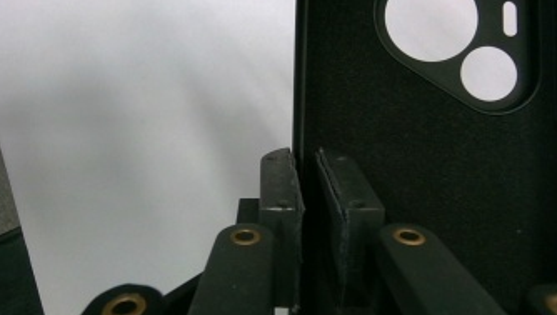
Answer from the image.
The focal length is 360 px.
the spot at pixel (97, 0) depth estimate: 9.9 inches
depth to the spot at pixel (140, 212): 7.2 inches
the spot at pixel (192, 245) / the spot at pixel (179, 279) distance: 0.6 inches
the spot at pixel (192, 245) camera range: 6.9 inches
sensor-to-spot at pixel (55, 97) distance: 8.4 inches
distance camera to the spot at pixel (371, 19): 4.3 inches
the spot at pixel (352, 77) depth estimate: 4.3 inches
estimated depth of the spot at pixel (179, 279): 6.6 inches
